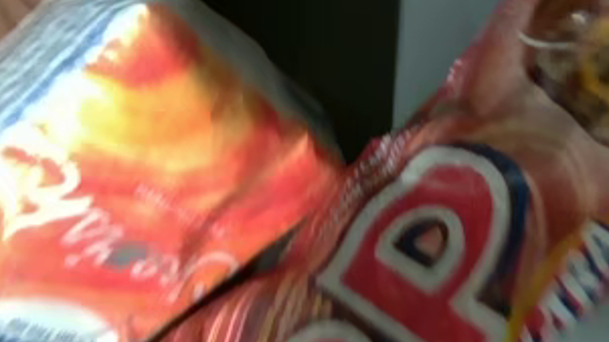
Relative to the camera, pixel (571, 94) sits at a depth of 8.4 cm.
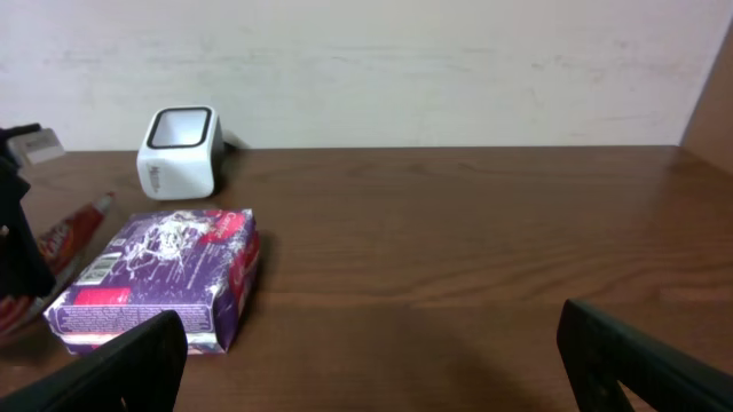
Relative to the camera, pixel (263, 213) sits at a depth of 44.6 cm.
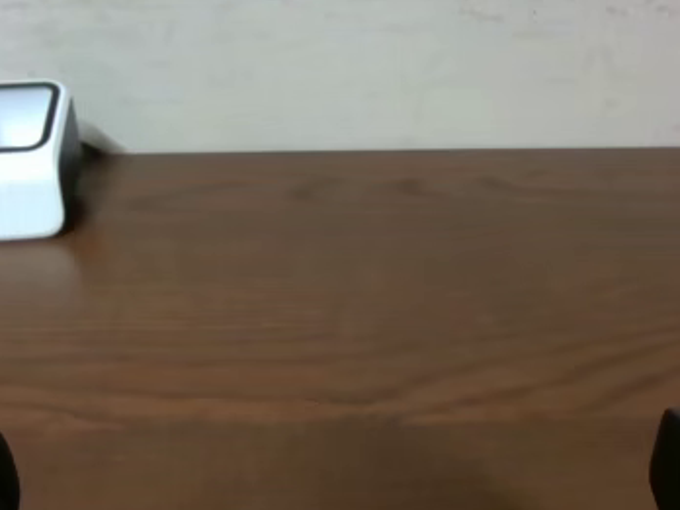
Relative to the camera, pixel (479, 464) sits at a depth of 29.9 cm.
